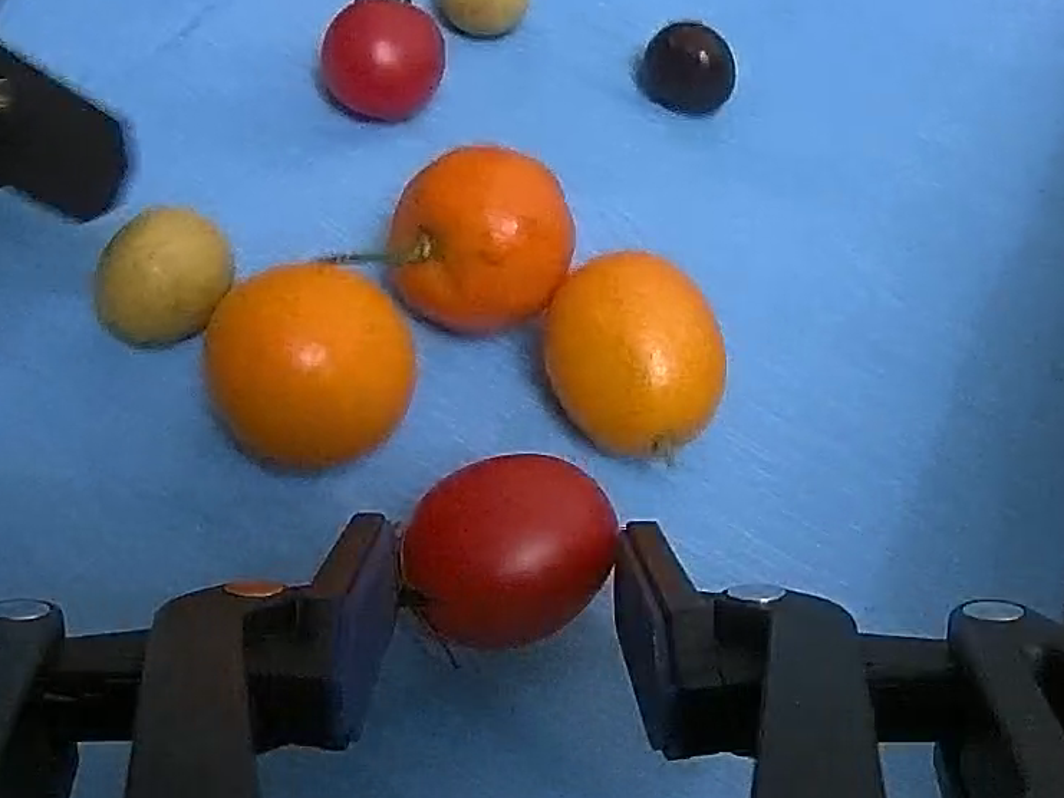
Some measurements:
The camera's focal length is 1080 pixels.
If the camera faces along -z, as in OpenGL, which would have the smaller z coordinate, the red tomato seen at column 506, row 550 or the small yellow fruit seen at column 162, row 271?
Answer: the small yellow fruit
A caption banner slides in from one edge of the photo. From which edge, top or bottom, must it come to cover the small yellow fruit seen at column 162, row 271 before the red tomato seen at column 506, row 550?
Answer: top
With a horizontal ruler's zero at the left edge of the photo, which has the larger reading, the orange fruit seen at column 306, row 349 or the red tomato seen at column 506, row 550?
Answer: the red tomato
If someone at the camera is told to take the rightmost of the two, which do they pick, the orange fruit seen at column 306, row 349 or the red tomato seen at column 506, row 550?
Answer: the red tomato
